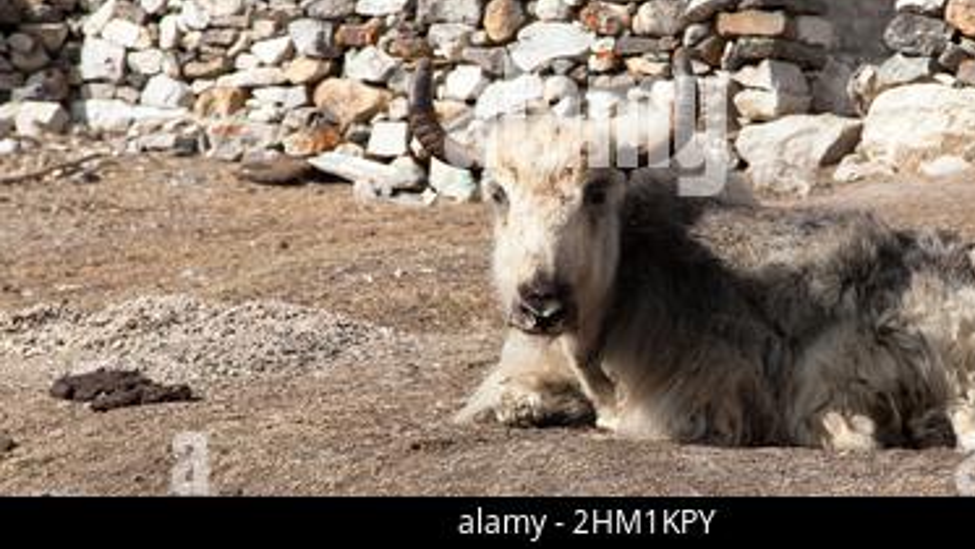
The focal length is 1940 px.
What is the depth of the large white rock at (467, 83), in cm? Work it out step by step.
Opposite edges: (442, 82), (489, 82)
Actual size ≈ 36.3 cm
Apparent size = 489 - 442 = 47 px
Depth = focal length × actual size / apparent size = 1940 × 36.3 / 47 = 1498.3 cm
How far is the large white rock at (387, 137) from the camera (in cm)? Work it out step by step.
Opposite edges: (367, 141), (407, 141)
Actual size ≈ 31.2 cm
Apparent size = 407 - 367 = 40 px
Depth = focal length × actual size / apparent size = 1940 × 31.2 / 40 = 1513.2 cm
